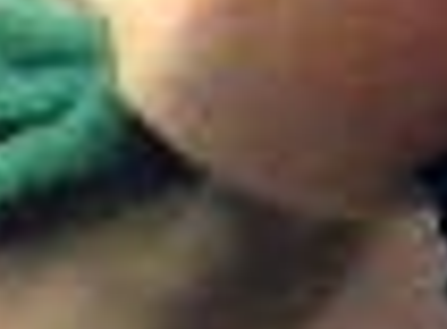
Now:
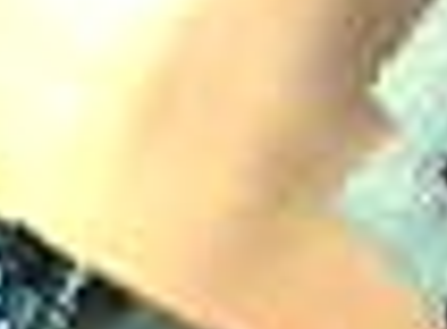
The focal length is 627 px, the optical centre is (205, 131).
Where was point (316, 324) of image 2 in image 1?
out of view
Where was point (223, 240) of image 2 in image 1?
out of view
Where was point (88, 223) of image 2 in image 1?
out of view
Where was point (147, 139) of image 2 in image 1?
out of view
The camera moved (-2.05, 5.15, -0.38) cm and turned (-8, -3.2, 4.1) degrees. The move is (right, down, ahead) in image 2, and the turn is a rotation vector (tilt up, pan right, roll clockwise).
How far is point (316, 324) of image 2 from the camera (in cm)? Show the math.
In image 1: out of view, so can't triangulate
Depth ≈ 16.1 cm
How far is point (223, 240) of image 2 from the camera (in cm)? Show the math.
In image 1: out of view, so can't triangulate
Depth ≈ 15.9 cm
